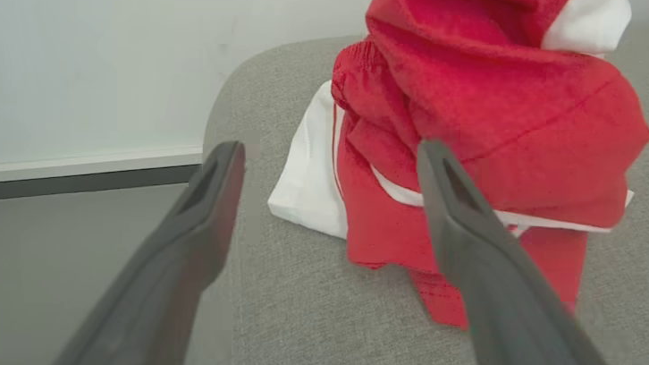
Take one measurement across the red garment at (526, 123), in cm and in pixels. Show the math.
Physical size ≈ 14.6 cm
Endpoints: (339, 147), (640, 109)
Size in the image = √((640 − 339)² + (147 − 109)²) = 303 px
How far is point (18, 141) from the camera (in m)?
0.619
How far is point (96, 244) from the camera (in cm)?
63.1
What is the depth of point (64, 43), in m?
0.541
